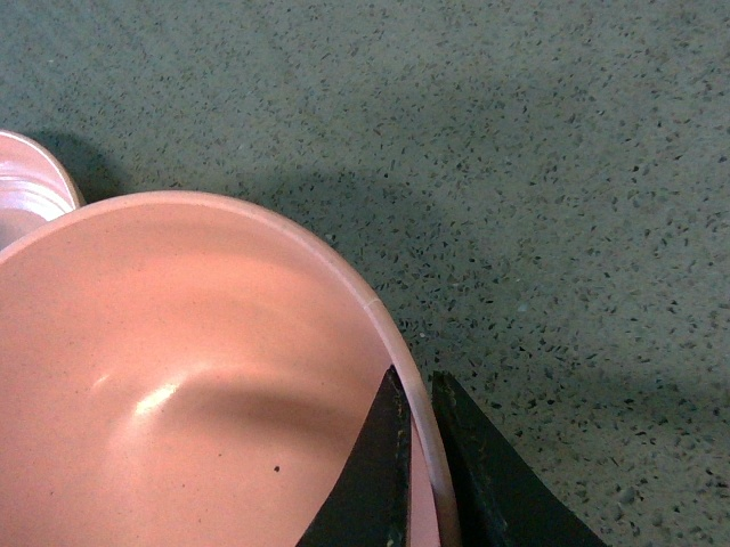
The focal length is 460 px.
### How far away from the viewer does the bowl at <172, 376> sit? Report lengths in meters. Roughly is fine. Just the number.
0.14

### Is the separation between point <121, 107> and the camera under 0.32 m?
yes

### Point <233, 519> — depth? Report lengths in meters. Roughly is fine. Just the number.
0.13

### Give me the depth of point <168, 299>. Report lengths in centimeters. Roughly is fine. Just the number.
13

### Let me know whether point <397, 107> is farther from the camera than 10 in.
no

